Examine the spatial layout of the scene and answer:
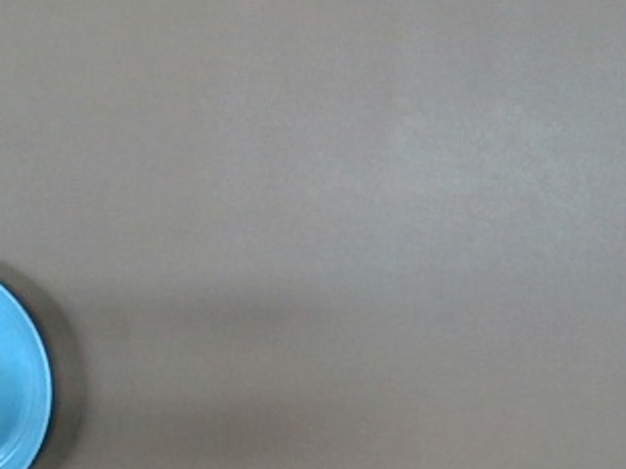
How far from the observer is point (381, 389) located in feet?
1.86

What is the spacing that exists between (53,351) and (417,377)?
0.27 metres

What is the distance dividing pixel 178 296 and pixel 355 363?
0.14 meters

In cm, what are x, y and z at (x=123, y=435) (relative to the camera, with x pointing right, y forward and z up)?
(-14.2, 57.9, -15.2)

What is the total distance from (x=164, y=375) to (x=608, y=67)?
394mm

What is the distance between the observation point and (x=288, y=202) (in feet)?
1.89

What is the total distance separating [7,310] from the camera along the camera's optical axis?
57.2 centimetres

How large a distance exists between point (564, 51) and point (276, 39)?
0.678 ft

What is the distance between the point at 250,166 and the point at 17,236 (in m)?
0.18

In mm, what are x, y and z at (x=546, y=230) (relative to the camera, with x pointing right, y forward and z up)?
(170, 564, 2)

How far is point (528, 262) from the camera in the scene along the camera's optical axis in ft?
1.85

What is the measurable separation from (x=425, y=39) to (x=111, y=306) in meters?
0.30

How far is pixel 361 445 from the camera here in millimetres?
569

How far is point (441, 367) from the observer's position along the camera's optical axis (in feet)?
1.86

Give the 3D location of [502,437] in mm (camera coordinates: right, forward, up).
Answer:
(141, 563, -151)

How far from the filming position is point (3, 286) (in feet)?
1.85

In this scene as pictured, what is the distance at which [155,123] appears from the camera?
58.1 cm

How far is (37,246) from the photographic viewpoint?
1.920 feet
